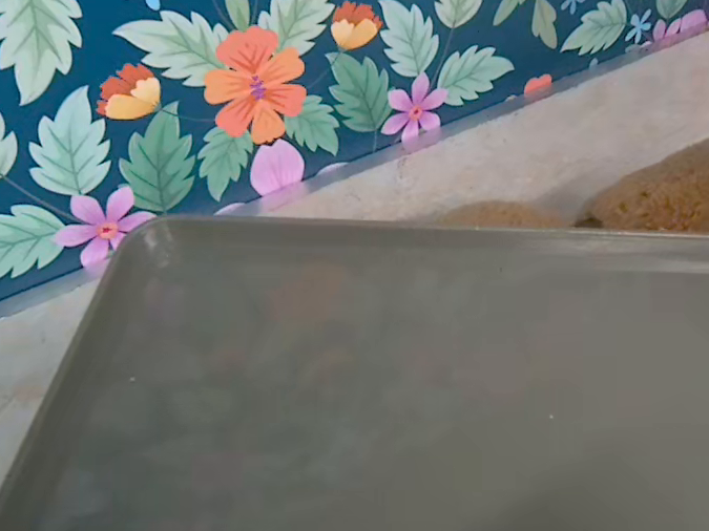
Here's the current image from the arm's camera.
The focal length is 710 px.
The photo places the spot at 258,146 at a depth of 56.0 cm.
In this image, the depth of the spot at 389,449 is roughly 17.0 cm.
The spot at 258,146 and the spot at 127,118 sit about 9.2 cm from each other.
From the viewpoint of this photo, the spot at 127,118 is 50.7 cm away.
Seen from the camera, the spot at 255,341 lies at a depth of 19.2 cm.
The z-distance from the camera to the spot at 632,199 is 35.2 cm.
